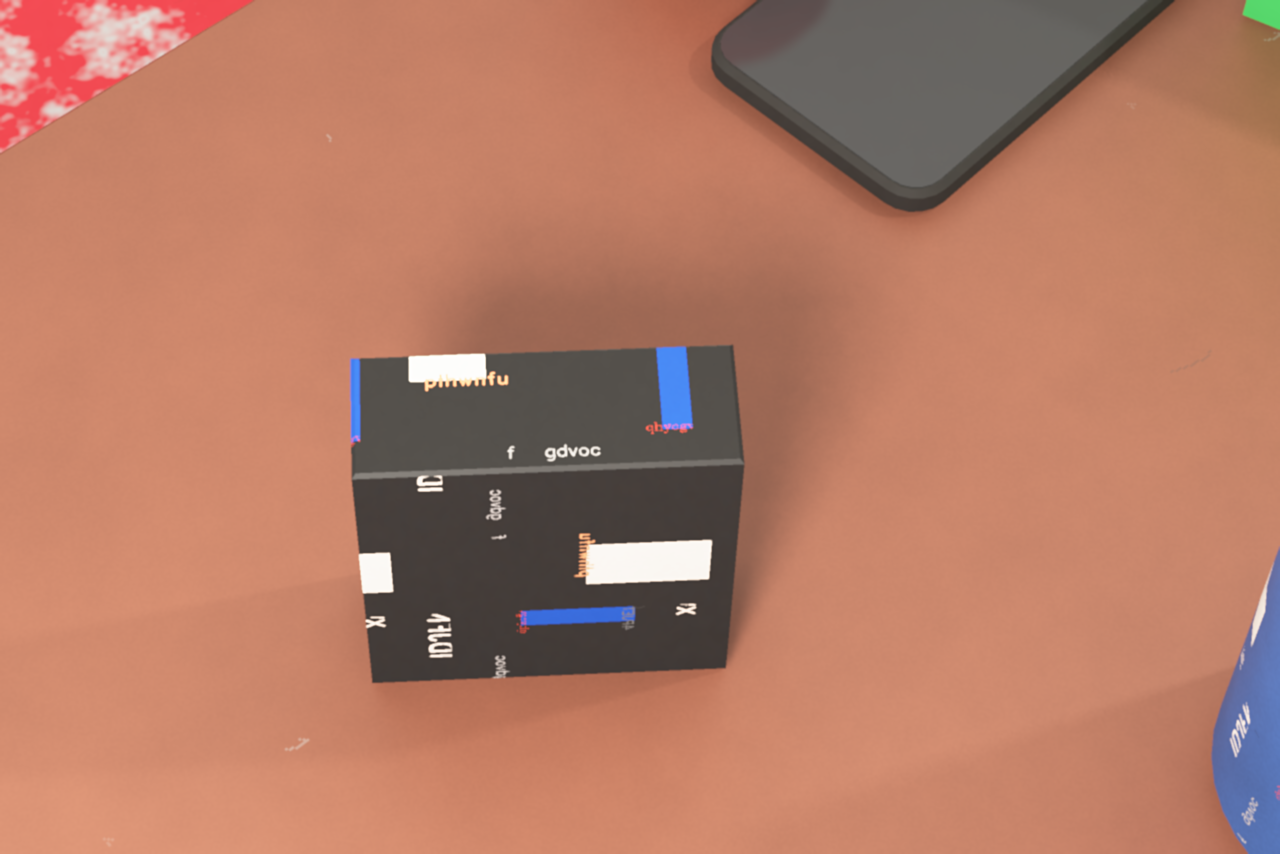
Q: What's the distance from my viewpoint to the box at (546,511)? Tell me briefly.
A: Roughly 592 mm.
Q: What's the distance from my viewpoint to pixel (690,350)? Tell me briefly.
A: Roughly 596 mm.
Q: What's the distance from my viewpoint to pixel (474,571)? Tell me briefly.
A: Roughly 609 mm.
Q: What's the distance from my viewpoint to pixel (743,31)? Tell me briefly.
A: Roughly 737 mm.
